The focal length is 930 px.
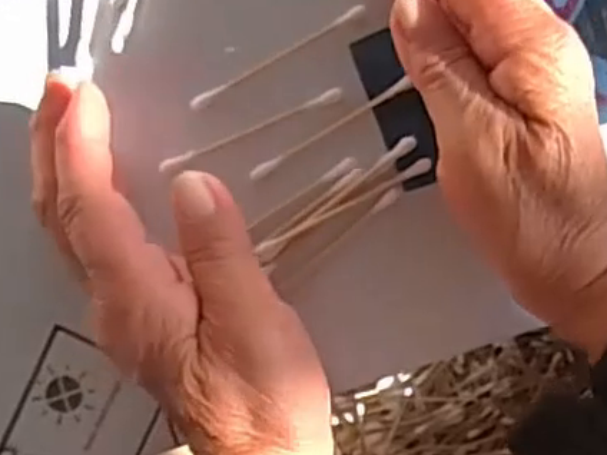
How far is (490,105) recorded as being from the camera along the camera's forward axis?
10.64 inches

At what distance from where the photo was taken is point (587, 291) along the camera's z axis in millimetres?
273

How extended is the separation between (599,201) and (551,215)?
16mm

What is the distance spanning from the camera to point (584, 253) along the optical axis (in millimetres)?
272

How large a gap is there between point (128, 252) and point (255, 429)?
0.067 m

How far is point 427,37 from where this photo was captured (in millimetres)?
288

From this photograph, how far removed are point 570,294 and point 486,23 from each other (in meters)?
0.085

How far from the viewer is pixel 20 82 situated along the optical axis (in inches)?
14.28

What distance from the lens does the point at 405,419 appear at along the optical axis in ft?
2.328

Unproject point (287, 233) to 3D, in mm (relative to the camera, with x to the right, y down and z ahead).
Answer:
(-5, 2, 350)

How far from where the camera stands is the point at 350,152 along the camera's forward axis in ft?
1.145

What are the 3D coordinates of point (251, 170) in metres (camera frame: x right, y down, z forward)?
(-0.019, -0.021, 0.351)

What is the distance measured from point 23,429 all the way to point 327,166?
155 millimetres

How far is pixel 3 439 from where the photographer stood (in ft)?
1.206

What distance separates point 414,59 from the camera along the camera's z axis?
28.9cm

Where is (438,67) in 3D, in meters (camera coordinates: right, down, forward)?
(0.042, -0.048, 0.280)
